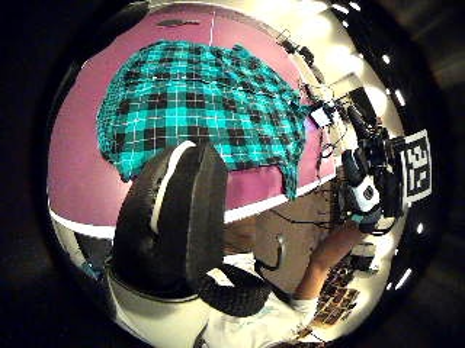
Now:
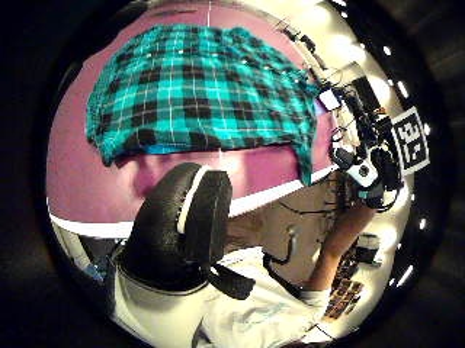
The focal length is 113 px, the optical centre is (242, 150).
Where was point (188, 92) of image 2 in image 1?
[191, 120]
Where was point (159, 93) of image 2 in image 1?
[167, 121]
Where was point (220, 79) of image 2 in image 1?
[218, 107]
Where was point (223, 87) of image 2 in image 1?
[220, 115]
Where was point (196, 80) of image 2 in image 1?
[198, 109]
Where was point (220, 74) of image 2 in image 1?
[218, 102]
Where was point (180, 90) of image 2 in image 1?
[185, 118]
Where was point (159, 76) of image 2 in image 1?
[165, 102]
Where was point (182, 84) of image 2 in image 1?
[186, 113]
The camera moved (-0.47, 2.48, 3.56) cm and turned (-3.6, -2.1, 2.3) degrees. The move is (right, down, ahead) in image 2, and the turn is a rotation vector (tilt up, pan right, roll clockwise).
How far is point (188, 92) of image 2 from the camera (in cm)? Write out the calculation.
Same point in image 1: (191, 120)
Lens distortion: too large to triangulate
Depth ≈ 14.2 cm
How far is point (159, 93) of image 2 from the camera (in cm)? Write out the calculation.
Same point in image 1: (167, 121)
Lens distortion: too large to triangulate
Depth ≈ 12.1 cm
